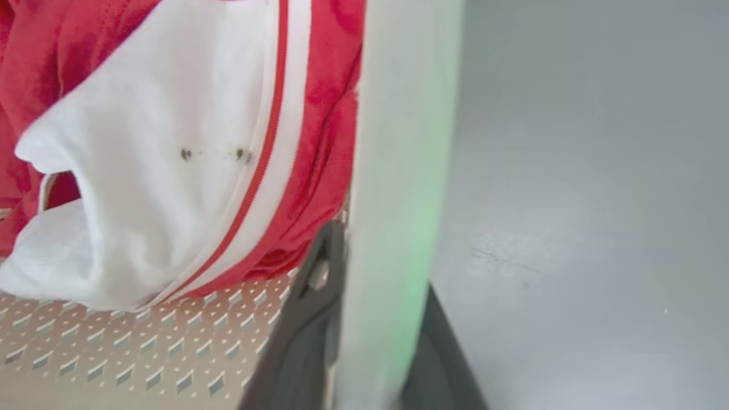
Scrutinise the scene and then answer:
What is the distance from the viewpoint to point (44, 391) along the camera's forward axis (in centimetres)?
16.3

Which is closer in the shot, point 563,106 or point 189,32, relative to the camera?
point 189,32

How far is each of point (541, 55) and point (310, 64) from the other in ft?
0.333

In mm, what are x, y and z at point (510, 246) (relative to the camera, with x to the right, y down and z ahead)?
(77, 22, 236)

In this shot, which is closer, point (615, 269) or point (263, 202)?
point (263, 202)

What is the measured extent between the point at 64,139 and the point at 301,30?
8.8cm

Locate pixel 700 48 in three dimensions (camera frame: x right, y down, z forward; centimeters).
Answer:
(13.6, -6.3, 17.8)

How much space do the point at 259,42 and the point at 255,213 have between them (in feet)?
0.201

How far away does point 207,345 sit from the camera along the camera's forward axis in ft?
0.589

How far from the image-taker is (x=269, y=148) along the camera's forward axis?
15.7cm

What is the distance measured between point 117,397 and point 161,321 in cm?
3.2

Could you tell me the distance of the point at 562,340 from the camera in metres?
0.256

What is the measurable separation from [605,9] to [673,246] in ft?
0.398

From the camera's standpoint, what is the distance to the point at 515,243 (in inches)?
9.22

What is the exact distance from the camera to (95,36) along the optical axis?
0.534 feet

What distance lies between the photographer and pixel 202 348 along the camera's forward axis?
17.9 cm

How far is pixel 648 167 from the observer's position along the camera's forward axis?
203 mm

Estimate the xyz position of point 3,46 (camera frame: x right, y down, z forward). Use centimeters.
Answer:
(-14.8, -6.5, 17.3)

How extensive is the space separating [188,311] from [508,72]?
6.77 inches

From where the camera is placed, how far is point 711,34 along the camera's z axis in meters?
0.175

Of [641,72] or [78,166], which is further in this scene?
[641,72]
